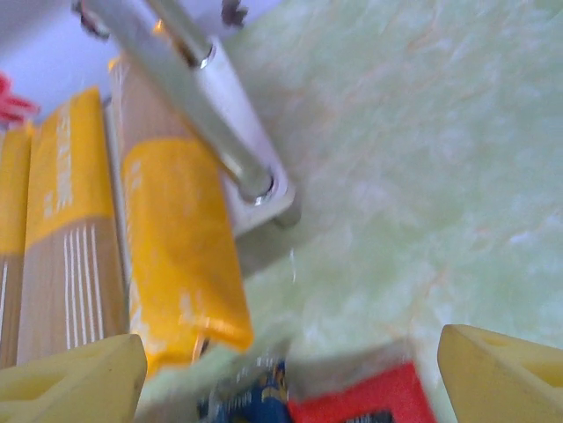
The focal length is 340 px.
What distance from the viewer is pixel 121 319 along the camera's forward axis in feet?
0.747

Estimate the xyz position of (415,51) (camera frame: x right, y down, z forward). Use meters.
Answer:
(0.123, -0.150, 0.319)

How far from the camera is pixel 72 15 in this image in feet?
1.133

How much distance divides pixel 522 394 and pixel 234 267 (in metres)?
0.169

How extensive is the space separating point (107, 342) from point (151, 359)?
122 mm

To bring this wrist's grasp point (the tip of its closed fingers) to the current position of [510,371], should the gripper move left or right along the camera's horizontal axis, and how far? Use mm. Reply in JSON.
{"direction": "right", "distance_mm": 42}

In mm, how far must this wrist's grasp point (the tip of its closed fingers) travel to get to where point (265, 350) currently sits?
188

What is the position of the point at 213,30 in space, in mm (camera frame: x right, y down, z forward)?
(-85, -218, 409)

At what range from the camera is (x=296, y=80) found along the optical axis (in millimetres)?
356

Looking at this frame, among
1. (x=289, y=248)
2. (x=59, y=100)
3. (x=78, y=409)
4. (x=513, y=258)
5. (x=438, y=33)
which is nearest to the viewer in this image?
(x=78, y=409)

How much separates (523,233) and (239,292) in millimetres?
198

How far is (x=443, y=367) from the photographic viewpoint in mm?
91

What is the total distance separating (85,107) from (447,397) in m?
0.374

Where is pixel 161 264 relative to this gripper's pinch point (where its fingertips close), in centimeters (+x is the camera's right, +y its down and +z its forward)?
(-7.2, -0.6, 10.3)

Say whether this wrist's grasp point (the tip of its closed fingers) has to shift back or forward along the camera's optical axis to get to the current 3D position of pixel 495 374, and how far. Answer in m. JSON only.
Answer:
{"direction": "back", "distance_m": 0.024}

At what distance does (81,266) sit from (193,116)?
0.154 metres

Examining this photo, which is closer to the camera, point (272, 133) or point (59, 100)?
point (272, 133)

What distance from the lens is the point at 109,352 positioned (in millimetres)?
78

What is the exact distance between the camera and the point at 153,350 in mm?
189

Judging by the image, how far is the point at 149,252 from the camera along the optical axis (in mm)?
201

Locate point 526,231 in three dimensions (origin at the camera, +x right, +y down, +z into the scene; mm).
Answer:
(168, 13, 235)

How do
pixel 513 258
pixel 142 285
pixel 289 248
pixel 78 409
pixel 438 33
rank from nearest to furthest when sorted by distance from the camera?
pixel 78 409 < pixel 142 285 < pixel 513 258 < pixel 289 248 < pixel 438 33

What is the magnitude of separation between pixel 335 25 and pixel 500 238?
27.0cm

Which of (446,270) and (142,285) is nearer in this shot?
(142,285)

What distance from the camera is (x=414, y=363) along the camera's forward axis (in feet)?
0.752

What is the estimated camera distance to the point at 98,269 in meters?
0.242

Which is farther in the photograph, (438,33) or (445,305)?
(438,33)
